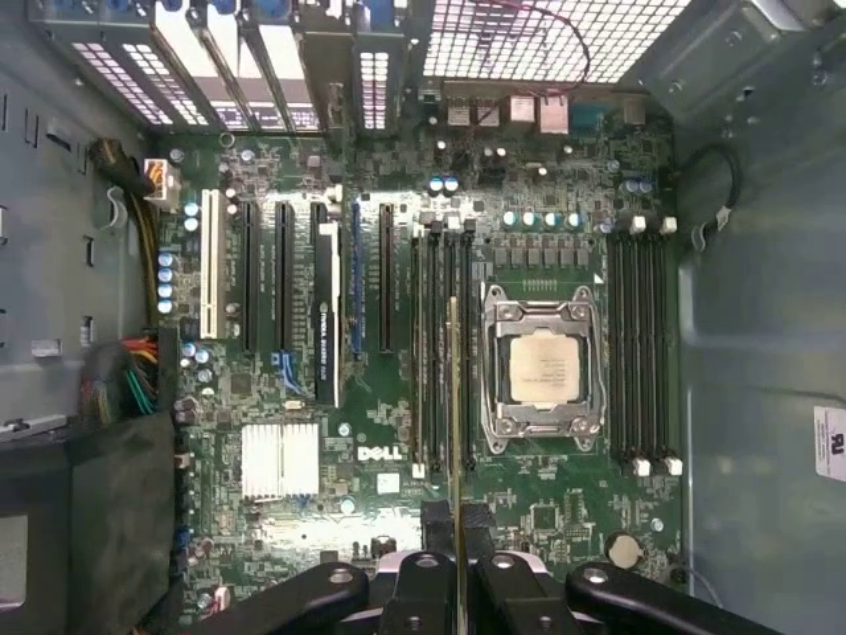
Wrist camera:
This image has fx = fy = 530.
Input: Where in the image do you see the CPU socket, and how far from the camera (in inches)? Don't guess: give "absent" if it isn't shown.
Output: x=537, y=369, 13 inches
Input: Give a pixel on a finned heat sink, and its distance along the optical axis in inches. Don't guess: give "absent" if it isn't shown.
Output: x=280, y=461, 12 inches
